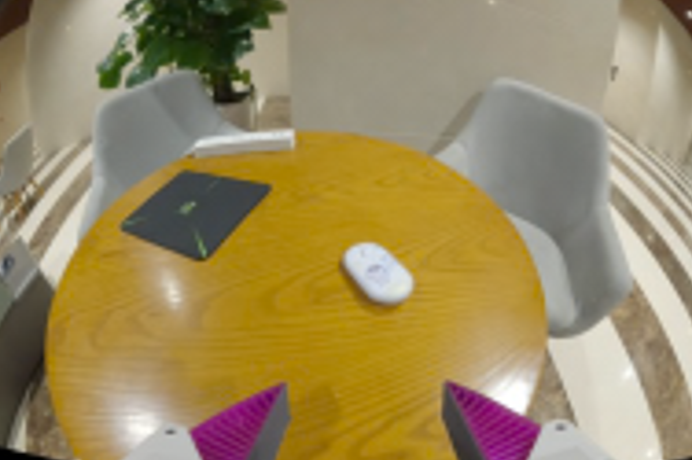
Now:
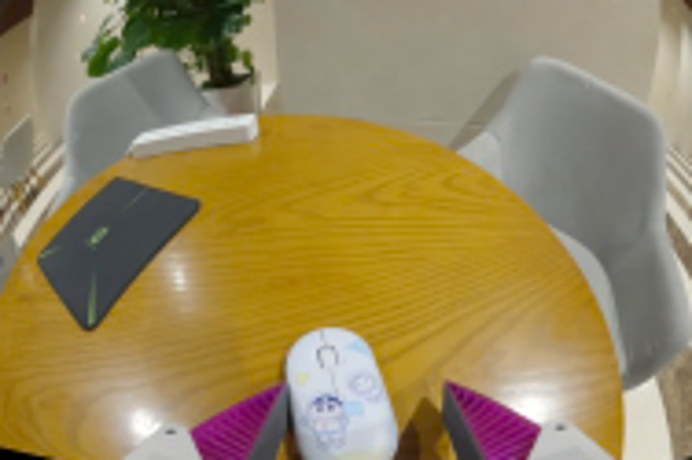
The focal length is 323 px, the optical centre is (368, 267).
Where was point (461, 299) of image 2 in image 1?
[434, 232]
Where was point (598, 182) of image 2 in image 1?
[548, 176]
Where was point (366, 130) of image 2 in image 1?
[369, 143]
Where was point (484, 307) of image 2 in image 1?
[446, 235]
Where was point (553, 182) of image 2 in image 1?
[512, 179]
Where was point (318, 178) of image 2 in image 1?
[344, 173]
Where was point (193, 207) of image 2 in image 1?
[265, 190]
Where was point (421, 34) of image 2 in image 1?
[404, 64]
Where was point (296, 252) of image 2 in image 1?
[340, 211]
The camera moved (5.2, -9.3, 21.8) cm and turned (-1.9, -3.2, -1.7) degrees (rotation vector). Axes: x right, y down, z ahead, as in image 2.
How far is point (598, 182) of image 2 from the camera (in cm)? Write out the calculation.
Match in image 1: (548, 176)
Lens distortion: too large to triangulate
Estimated depth ≈ 71.7 cm
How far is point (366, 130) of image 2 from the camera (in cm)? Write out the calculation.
Match in image 1: (369, 143)
Lens distortion: too large to triangulate
Estimated depth ≈ 45.4 cm
